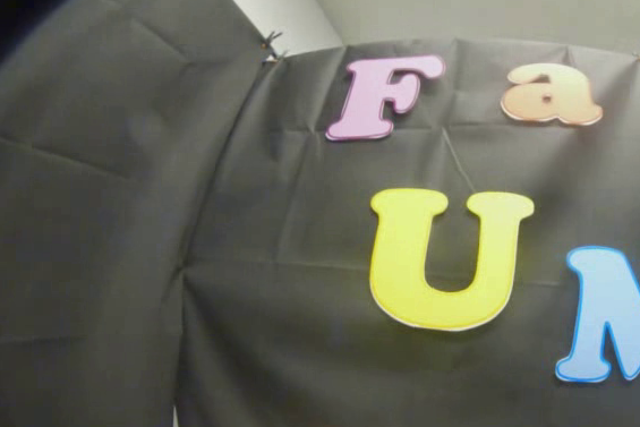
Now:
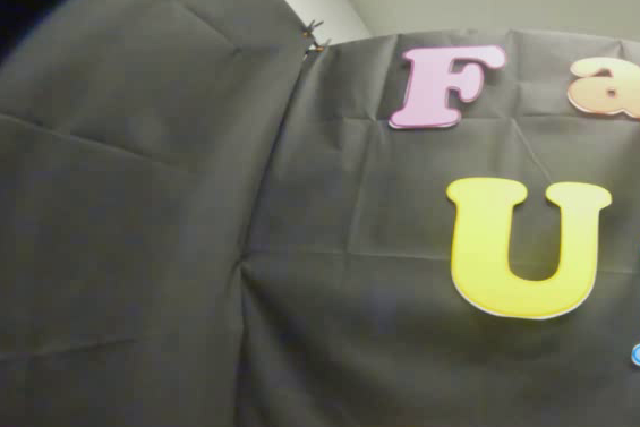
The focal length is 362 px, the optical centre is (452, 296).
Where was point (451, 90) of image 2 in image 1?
[387, 101]
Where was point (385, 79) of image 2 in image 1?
[328, 91]
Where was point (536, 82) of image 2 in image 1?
[472, 90]
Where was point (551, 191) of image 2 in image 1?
[472, 201]
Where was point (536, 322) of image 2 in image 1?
[451, 333]
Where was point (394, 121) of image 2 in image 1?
[330, 133]
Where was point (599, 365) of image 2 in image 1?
[521, 379]
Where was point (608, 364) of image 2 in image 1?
[530, 378]
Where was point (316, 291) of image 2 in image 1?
[247, 299]
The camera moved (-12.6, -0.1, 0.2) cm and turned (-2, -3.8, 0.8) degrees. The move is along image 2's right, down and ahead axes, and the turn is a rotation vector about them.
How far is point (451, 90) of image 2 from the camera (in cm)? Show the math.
In image 1: (387, 101)
Lens distortion: too large to triangulate
Depth ~ 85.2 cm
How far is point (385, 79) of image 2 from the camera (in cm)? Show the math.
In image 1: (328, 91)
Lens distortion: too large to triangulate
Depth ~ 86.9 cm
